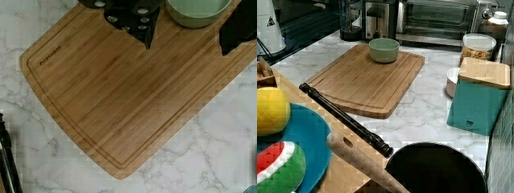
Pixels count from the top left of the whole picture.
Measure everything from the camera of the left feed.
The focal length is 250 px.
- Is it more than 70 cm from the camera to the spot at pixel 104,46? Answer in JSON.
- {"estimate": false}
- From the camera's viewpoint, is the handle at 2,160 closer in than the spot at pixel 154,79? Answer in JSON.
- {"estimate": true}
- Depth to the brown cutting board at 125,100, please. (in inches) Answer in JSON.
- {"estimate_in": 17.2}
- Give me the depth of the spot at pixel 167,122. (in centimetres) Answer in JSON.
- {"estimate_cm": 42.6}
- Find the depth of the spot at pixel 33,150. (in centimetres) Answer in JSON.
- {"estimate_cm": 45.6}
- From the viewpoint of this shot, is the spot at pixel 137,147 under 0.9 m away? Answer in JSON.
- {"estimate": true}
